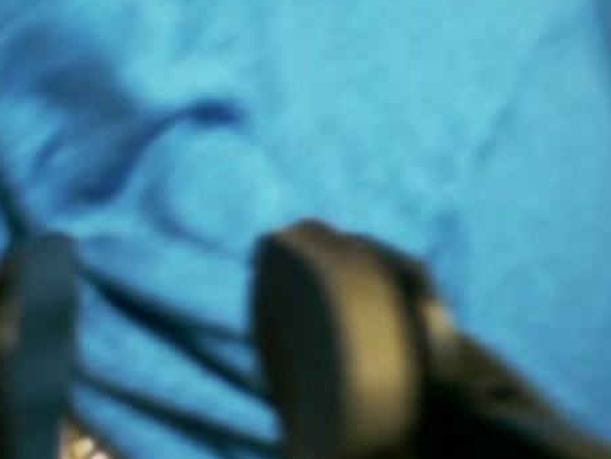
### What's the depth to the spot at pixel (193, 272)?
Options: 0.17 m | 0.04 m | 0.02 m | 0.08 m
0.17 m

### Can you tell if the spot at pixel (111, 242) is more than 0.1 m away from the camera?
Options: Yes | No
Yes

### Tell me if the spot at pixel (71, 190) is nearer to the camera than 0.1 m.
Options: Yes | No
No

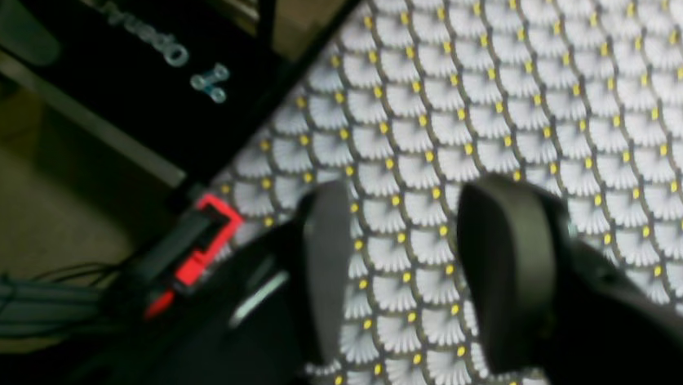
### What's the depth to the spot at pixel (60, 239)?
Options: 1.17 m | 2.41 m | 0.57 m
1.17 m

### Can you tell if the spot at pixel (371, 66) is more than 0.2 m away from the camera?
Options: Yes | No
Yes

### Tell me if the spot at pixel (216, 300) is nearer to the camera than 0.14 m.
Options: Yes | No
Yes

